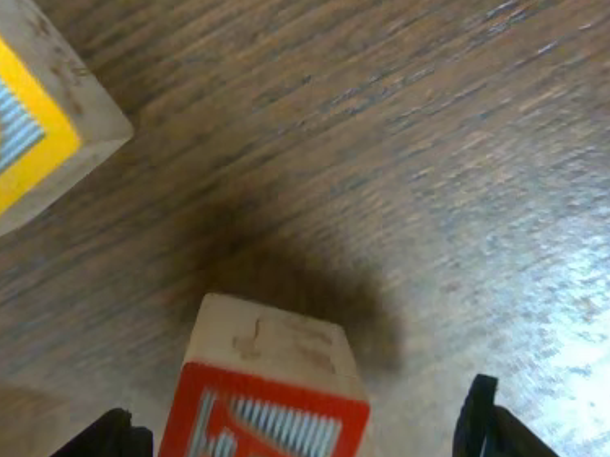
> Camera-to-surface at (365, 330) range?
11.2 centimetres.
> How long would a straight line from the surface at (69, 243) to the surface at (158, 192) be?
2.1 centimetres.
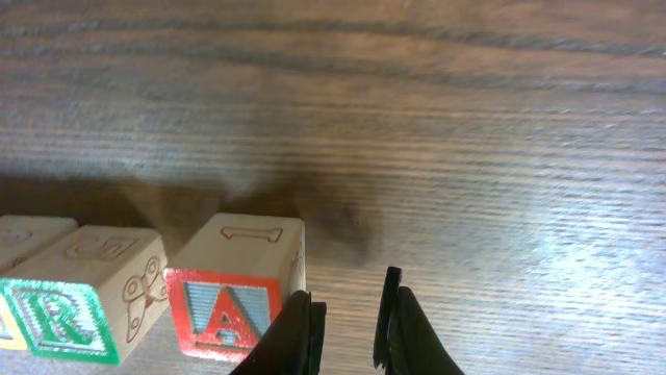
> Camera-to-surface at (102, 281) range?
9.1 centimetres.
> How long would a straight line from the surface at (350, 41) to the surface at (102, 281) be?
9.2 centimetres.
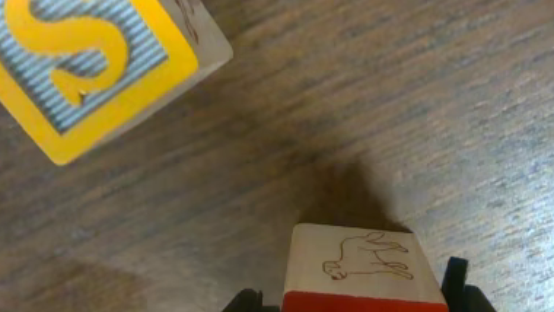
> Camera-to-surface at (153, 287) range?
12.3 centimetres.
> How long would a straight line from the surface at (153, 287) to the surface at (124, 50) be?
7.0 centimetres.
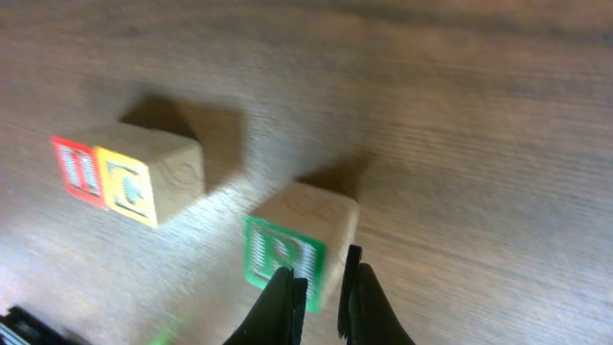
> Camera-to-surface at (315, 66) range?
10.4 centimetres.
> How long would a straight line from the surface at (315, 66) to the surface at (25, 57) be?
18.4 centimetres.
